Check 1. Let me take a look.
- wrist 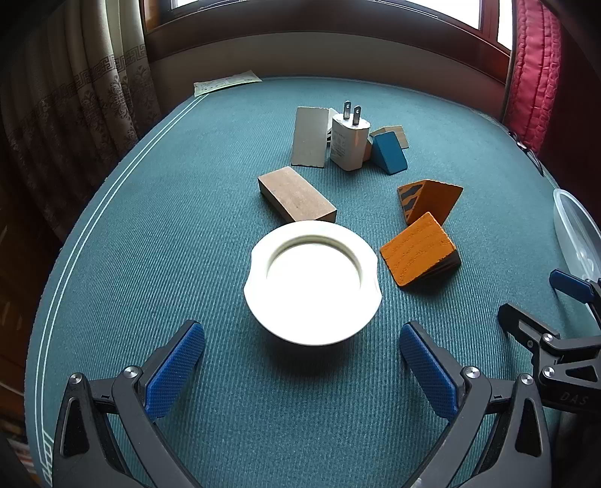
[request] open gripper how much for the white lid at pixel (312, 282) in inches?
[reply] 2.5 inches.
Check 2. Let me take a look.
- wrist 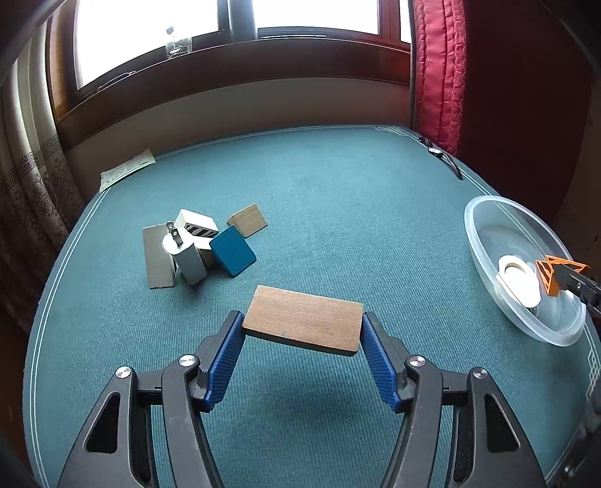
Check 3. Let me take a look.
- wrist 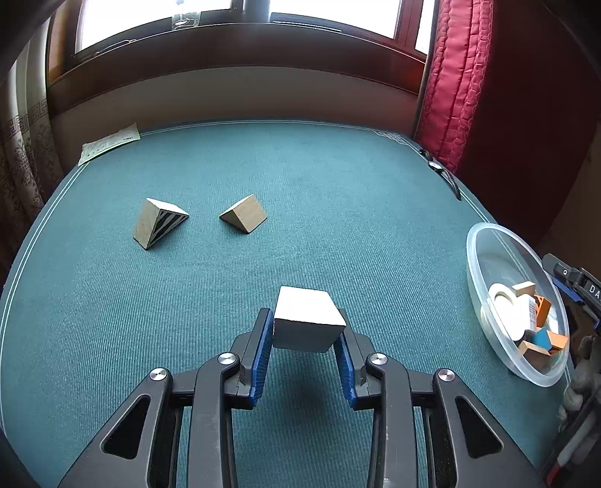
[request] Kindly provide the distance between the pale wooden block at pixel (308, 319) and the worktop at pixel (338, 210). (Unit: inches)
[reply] 6.9 inches.
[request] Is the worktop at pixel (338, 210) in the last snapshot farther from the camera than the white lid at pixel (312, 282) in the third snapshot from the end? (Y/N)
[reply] Y.
